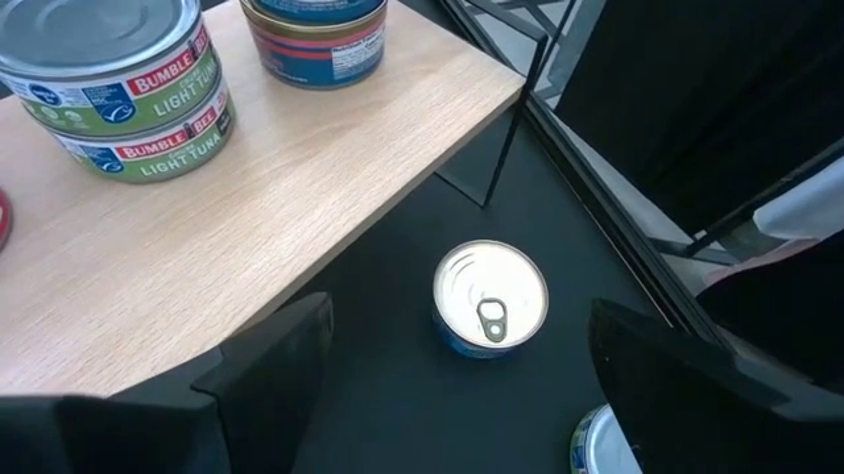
Q: If the green-labelled tin at pixel column 148, row 157 were pushed to the right in the image, would it end up nearer the photo's centre?
A: yes
Q: Assuming x increases rightward, does the green-labelled tin at pixel column 148, row 157 have a larger x-coordinate than the image's centre pixel?
A: no
